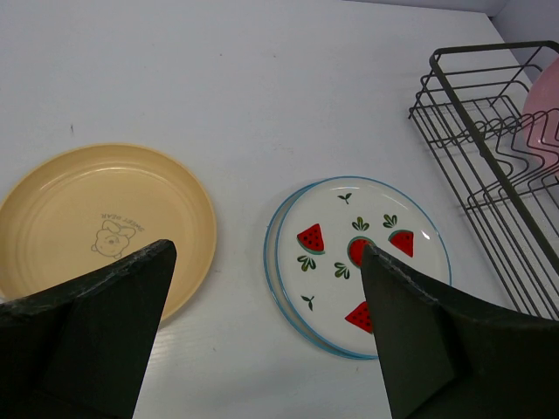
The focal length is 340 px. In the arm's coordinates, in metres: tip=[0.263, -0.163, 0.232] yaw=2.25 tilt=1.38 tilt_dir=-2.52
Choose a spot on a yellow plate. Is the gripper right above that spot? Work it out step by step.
Yellow plate: pixel (98, 202)
Going straight down, the gripper lands at: (212, 328)
Error right in the picture ~ -0.129 m
Error up in the picture ~ 0.114 m
Picture right, in the arm's axes = (cos(yaw), sin(yaw)) = (cos(2.25), sin(2.25)) = (-0.628, 0.778)
Picture up, in the arm's axes = (-sin(yaw), cos(yaw)) = (-0.778, -0.628)
Move = error right * picture right + error up * picture up = -0.129 * (-0.628, 0.778) + 0.114 * (-0.778, -0.628) = (-0.008, -0.172) m
New position = tip + move = (0.263, -0.163) + (-0.008, -0.172) = (0.255, -0.335) m
Distance to move = sqrt((-0.008)**2 + (-0.172)**2) = 0.172 m
Lined up (within 0.02 m)? 0.172 >= 0.02, so no
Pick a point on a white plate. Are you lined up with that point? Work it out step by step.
White plate: pixel (286, 309)
Going straight down, the gripper lands at: (212, 328)
Error right in the picture ~ 0.070 m
Error up in the picture ~ 0.021 m
Picture right, in the arm's axes = (cos(yaw), sin(yaw)) = (cos(2.25), sin(2.25)) = (-0.628, 0.778)
Picture up, in the arm's axes = (-sin(yaw), cos(yaw)) = (-0.778, -0.628)
Move = error right * picture right + error up * picture up = 0.070 * (-0.628, 0.778) + 0.021 * (-0.778, -0.628) = (-0.060, 0.041) m
New position = tip + move = (0.263, -0.163) + (-0.060, 0.041) = (0.203, -0.122) m
Distance to move = sqrt((-0.060)**2 + 0.041**2) = 0.073 m
Lined up (within 0.02 m)? 0.073 >= 0.02, so no
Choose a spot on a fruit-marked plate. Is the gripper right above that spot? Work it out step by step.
Fruit-marked plate: pixel (342, 214)
Going straight down, the gripper lands at: (212, 328)
Error right in the picture ~ 0.135 m
Error up in the picture ~ 0.132 m
Picture right, in the arm's axes = (cos(yaw), sin(yaw)) = (cos(2.25), sin(2.25)) = (-0.628, 0.778)
Picture up, in the arm's axes = (-sin(yaw), cos(yaw)) = (-0.778, -0.628)
Move = error right * picture right + error up * picture up = 0.135 * (-0.628, 0.778) + 0.132 * (-0.778, -0.628) = (-0.187, 0.022) m
New position = tip + move = (0.263, -0.163) + (-0.187, 0.022) = (0.076, -0.141) m
Distance to move = sqrt((-0.187)**2 + 0.022**2) = 0.188 m
Lined up (within 0.02 m)? 0.188 >= 0.02, so no
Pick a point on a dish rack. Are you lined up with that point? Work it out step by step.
Dish rack: pixel (501, 174)
Going straight down, the gripper lands at: (212, 328)
Error right in the picture ~ 0.298 m
Error up in the picture ~ 0.169 m
Picture right, in the arm's axes = (cos(yaw), sin(yaw)) = (cos(2.25), sin(2.25)) = (-0.628, 0.778)
Picture up, in the arm's axes = (-sin(yaw), cos(yaw)) = (-0.778, -0.628)
Move = error right * picture right + error up * picture up = 0.298 * (-0.628, 0.778) + 0.169 * (-0.778, -0.628) = (-0.319, 0.126) m
New position = tip + move = (0.263, -0.163) + (-0.319, 0.126) = (-0.056, -0.037) m
Distance to move = sqrt((-0.319)**2 + 0.126**2) = 0.343 m
Lined up (within 0.02 m)? 0.343 >= 0.02, so no
